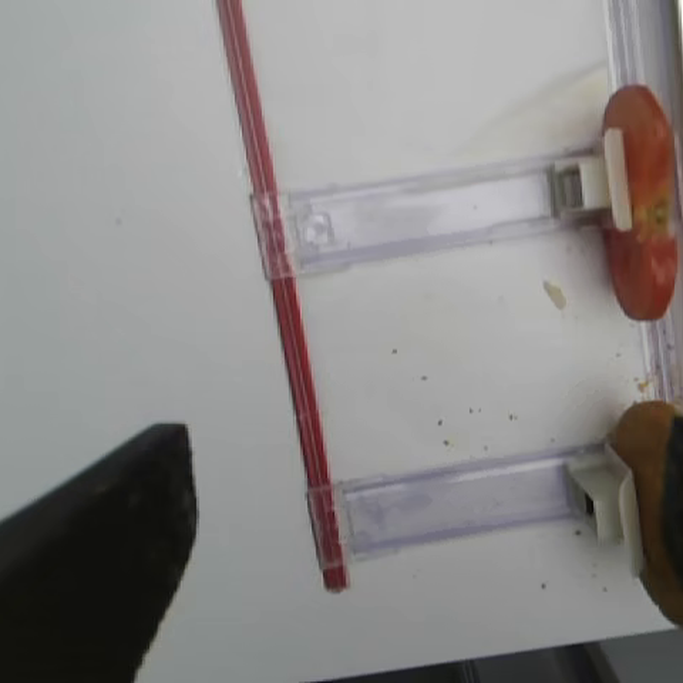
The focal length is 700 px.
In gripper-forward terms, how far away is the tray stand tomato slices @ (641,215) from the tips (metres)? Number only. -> 0.157
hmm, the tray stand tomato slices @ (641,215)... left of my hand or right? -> right
